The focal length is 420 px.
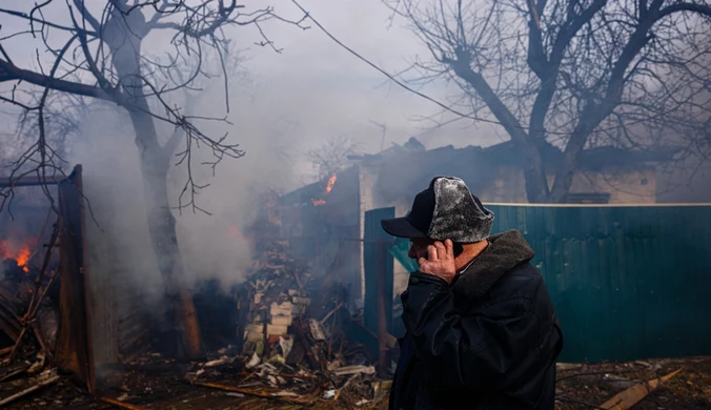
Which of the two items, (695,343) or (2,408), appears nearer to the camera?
(2,408)

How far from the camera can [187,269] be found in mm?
12086

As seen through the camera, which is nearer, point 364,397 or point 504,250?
point 504,250

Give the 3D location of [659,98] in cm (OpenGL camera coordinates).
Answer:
(733, 257, -1012)

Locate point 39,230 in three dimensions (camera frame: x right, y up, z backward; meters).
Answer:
(-10.72, -0.87, -14.27)

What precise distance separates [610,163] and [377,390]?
12.5m

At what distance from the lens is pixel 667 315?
6867 millimetres

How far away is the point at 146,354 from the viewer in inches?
319

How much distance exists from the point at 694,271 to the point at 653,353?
1506 millimetres

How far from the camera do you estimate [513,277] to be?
6.11ft

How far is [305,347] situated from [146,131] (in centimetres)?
518

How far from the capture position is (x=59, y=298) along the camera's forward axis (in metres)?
6.98

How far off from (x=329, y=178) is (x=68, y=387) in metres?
20.4

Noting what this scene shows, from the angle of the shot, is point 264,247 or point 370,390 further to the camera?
point 264,247

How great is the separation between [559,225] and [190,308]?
22.1 ft

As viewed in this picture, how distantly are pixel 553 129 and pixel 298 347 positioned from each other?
9.79 meters

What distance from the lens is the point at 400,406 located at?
2.06 meters

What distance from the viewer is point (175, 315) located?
806cm

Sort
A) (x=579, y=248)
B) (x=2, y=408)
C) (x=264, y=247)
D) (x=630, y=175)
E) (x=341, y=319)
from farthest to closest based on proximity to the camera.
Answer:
(x=264, y=247)
(x=630, y=175)
(x=341, y=319)
(x=579, y=248)
(x=2, y=408)

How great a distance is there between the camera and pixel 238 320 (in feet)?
33.8

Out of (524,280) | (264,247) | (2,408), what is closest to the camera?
(524,280)

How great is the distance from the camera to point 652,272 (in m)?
6.89

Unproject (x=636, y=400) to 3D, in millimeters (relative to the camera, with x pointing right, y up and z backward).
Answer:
(3598, -2495, -5383)
